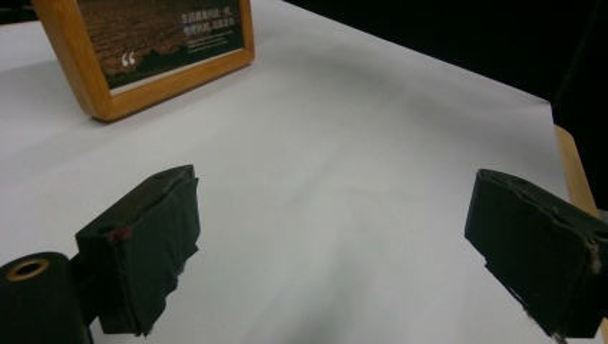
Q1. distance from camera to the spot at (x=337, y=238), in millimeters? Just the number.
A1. 182

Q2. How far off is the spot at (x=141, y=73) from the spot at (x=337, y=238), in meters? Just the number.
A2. 0.179

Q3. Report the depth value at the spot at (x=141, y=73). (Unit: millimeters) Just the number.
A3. 222

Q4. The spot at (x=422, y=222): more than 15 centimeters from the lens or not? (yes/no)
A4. yes

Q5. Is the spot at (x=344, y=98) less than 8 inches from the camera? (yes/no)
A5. no

